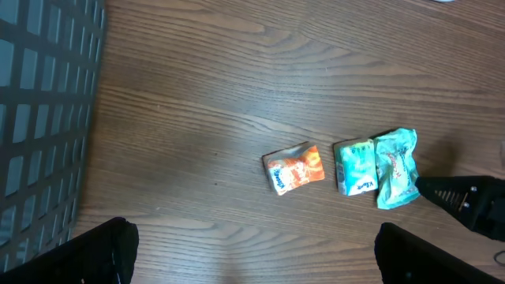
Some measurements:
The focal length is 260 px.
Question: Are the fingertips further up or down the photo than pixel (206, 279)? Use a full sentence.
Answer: In the photo, the fingertips appear further up.

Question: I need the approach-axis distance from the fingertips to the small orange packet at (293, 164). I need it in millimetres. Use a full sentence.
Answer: Depth-wise, along the approach, the small orange packet at (293, 164) lies in front of the fingers by 222mm.

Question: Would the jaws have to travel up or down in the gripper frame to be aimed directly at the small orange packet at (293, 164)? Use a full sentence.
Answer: To aim directly at the small orange packet at (293, 164), the end effector must shift, in its own frame, down.

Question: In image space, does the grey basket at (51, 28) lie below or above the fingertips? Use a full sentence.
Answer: In the picture, the grey basket at (51, 28) is above the fingertips.

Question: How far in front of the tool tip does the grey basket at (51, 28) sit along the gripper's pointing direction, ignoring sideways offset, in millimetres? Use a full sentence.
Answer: Along the gripper's pointing direction, the grey basket at (51, 28) lies ahead of the fingertips by 132mm.

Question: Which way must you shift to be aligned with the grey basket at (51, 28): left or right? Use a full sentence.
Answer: Relative to the end effector, the grey basket at (51, 28) falls on the left.

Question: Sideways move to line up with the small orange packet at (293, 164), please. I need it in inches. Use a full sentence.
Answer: The arm's lateral step to align the jaws with the small orange packet at (293, 164) is 2.1in to the right.

